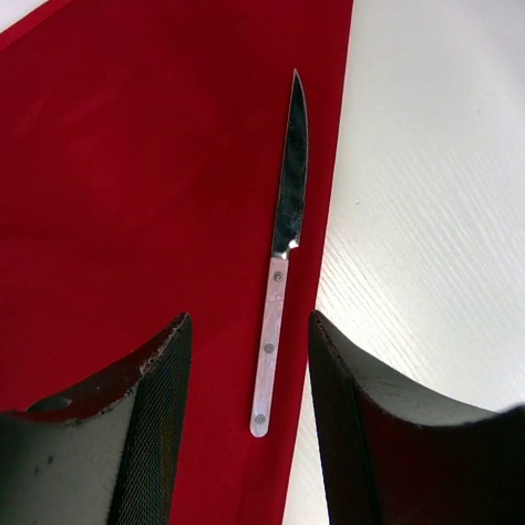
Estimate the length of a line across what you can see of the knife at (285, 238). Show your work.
Real size: about 22.2 cm
Edges: (260, 437), (304, 96)
Size in the image = sqrt((304 - 260)^2 + (437 - 96)^2) = 344 px
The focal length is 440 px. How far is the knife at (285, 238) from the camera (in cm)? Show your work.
Depth = focal length * real size / size in the image = 440 * 22.2 / 344 = 28.4 cm
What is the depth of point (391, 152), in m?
0.290
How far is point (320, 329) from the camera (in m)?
0.123
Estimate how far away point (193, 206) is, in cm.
27.2
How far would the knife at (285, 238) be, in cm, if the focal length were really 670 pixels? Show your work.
Depth = focal length * real size / size in the image = 670 * 22.2 / 344 = 43.2 cm
